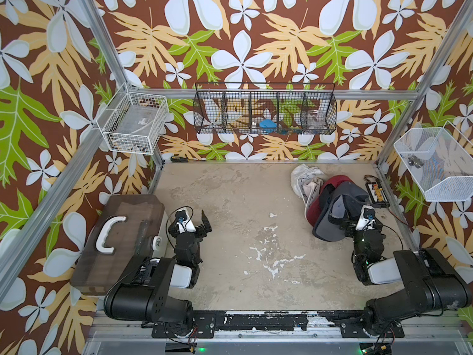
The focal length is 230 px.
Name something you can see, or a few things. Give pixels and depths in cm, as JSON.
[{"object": "grey baseball cap", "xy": [343, 203], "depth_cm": 99.0}, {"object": "black orange device", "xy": [377, 198], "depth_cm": 106.9}, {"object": "white mesh basket", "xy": [445, 167], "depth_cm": 82.9}, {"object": "white baseball cap", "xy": [306, 181], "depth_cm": 103.4}, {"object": "blue object in basket", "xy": [268, 123], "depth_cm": 97.8}, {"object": "maroon baseball cap", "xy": [327, 188], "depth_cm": 91.2}]
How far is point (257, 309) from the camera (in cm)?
79.2
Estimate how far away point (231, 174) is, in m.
1.181
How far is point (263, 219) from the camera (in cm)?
101.6
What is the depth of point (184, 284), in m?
0.640
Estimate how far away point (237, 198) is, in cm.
109.0
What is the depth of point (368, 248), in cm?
70.2
